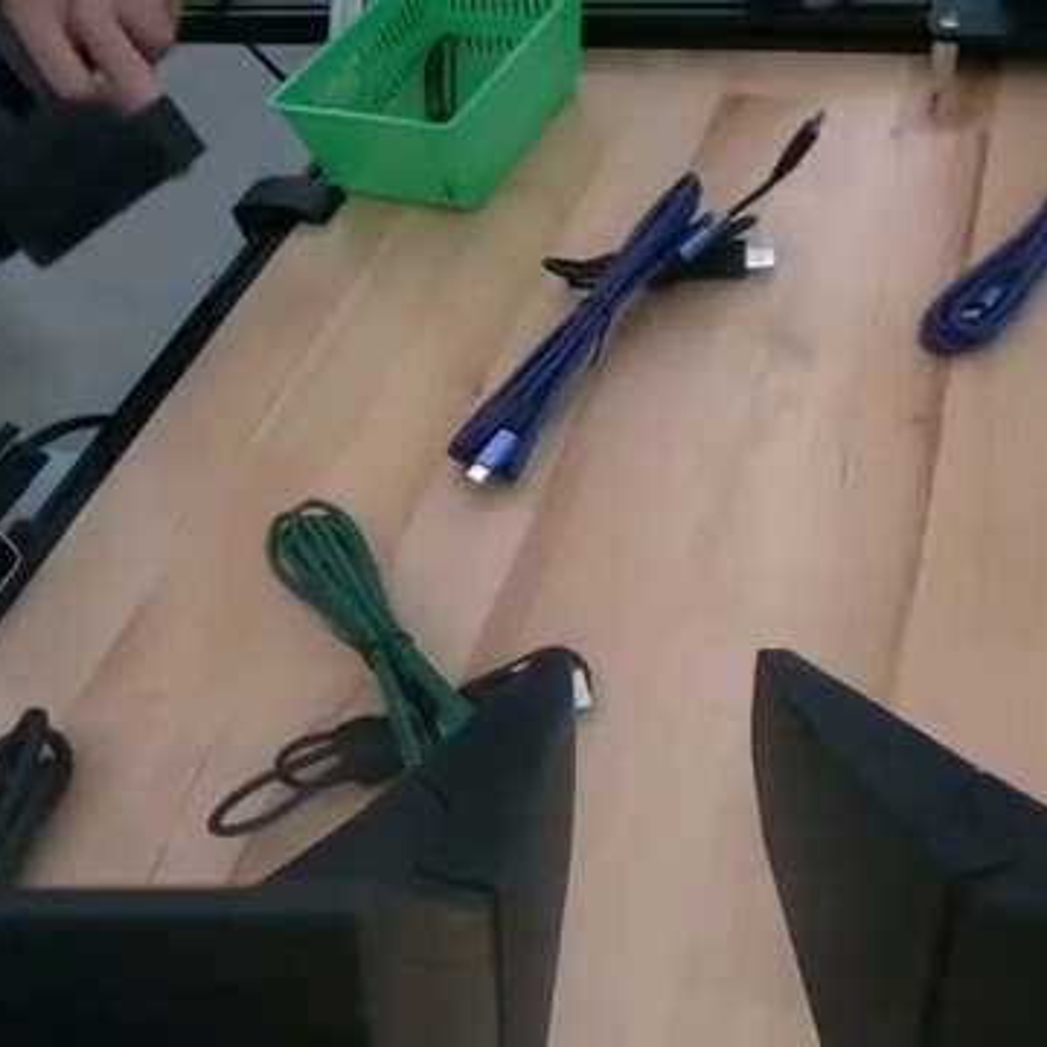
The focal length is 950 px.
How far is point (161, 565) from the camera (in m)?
0.373
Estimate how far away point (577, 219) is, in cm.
46.1
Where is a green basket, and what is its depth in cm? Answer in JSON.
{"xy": [519, 62], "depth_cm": 45.7}
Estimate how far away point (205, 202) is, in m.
2.053
